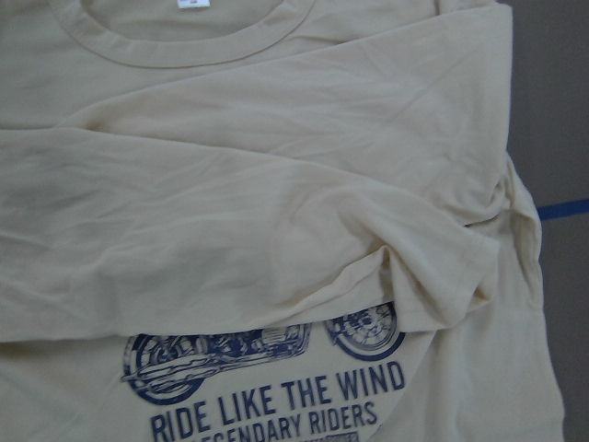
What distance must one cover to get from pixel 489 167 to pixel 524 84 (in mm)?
71

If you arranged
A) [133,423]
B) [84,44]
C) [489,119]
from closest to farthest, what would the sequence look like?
[133,423] < [84,44] < [489,119]

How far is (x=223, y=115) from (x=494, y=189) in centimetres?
19.0

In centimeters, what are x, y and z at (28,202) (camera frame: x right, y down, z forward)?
(-16.2, -1.3, 26.0)

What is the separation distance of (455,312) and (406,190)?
0.08 meters

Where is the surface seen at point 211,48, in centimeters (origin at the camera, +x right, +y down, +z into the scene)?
(-5.6, -11.7, 28.5)

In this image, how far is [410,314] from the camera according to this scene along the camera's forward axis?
0.26m

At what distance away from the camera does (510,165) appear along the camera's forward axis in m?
0.29

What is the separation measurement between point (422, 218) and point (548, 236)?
0.10m

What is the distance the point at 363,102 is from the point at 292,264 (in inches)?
4.78

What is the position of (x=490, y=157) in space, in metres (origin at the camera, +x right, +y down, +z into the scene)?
(0.135, -0.046, 0.296)

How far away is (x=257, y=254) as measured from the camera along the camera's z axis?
0.26m

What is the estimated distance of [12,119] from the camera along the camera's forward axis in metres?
0.27

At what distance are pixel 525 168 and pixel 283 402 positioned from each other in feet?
0.74

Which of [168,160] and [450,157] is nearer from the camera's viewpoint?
[168,160]

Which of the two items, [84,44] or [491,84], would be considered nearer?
[84,44]

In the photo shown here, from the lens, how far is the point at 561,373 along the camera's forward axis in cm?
28.3

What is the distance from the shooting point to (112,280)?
0.836 feet

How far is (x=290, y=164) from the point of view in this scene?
278mm

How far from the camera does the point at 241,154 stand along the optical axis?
0.901ft

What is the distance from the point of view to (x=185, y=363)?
0.25m

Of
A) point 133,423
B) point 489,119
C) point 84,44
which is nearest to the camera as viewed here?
point 133,423
